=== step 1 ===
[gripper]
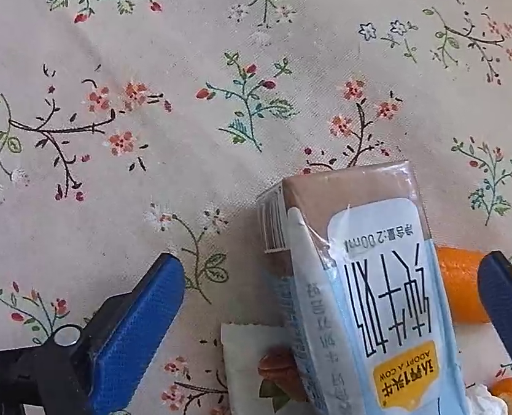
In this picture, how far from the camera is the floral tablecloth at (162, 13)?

14.7 centimeters

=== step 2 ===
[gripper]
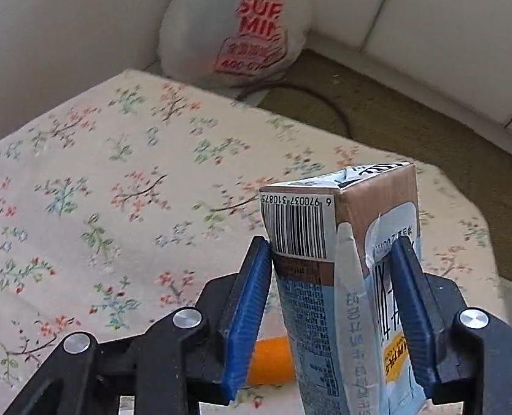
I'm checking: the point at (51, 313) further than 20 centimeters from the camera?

yes

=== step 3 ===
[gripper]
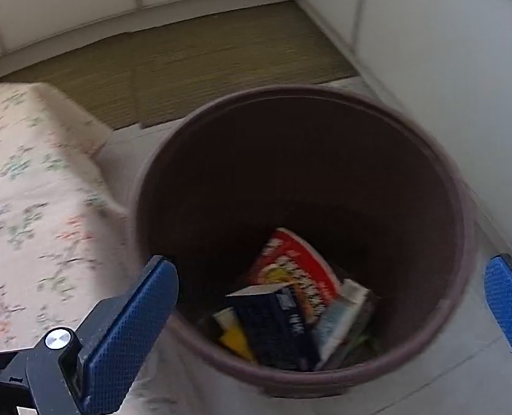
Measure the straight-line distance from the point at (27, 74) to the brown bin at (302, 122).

90.3 centimeters

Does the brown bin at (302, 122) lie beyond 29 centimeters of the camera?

yes

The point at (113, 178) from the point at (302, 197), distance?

38.5 centimeters

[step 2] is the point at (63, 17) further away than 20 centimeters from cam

yes

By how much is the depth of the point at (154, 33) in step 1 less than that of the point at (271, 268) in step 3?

31.0 centimeters

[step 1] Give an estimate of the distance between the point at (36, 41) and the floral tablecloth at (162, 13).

6.0 centimeters

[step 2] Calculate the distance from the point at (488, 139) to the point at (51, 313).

98.0 centimeters

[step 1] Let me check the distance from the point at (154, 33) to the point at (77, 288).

10.8 centimeters

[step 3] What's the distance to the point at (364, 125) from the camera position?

33.4 centimeters

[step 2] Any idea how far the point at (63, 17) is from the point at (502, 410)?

64.1 centimeters

